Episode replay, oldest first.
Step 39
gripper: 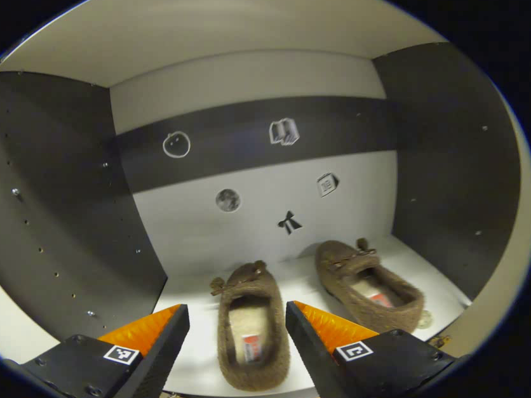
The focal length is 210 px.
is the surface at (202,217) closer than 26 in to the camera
yes
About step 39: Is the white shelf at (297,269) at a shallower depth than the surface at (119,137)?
no
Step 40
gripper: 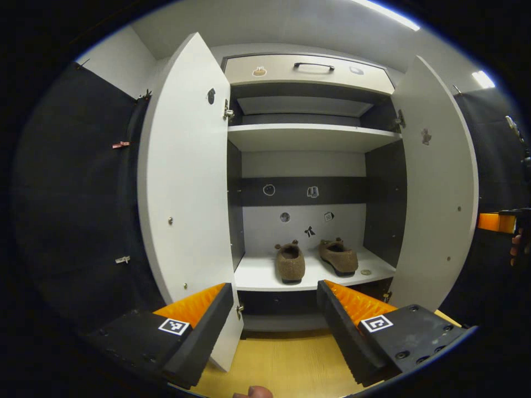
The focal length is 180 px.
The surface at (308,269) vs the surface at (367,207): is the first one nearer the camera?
yes
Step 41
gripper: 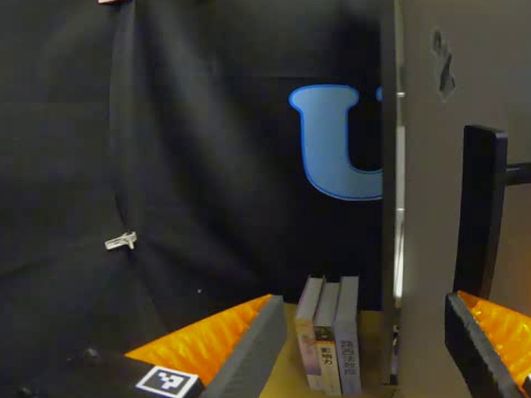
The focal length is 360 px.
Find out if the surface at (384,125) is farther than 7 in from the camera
yes
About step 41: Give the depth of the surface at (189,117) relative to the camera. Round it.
36 in
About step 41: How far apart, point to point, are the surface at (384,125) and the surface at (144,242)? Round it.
32 in
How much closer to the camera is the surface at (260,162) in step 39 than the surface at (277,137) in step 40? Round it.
8 in
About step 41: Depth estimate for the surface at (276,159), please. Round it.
36 in
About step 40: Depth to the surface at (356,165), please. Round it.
25 in
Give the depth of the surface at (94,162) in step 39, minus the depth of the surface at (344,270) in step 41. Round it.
-31 in
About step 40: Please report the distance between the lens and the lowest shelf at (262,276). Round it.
18 in
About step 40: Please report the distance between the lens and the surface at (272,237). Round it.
26 in
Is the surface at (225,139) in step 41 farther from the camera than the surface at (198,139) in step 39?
yes
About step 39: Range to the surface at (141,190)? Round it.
11 in
